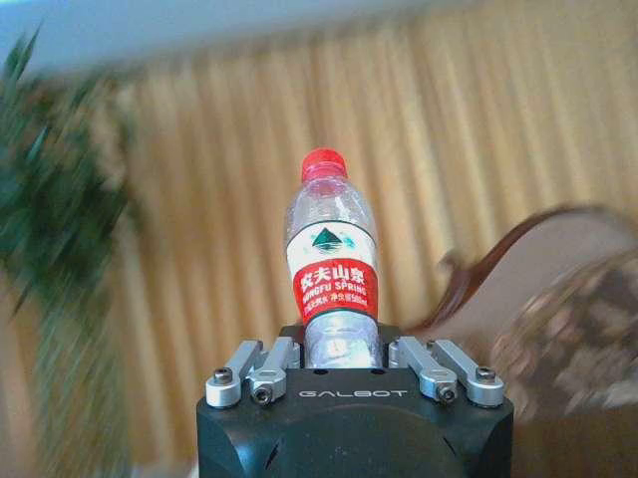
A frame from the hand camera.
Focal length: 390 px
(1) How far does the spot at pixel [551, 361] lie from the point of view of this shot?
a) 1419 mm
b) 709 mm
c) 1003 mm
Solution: c
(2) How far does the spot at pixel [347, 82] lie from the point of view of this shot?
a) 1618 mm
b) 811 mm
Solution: a
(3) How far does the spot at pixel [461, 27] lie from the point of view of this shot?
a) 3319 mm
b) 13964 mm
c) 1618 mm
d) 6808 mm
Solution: c
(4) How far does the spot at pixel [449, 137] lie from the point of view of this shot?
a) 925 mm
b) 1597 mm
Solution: b
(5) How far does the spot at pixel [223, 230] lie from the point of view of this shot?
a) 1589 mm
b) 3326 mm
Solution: a
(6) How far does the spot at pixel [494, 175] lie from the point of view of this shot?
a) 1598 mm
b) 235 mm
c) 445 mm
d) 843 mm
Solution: a
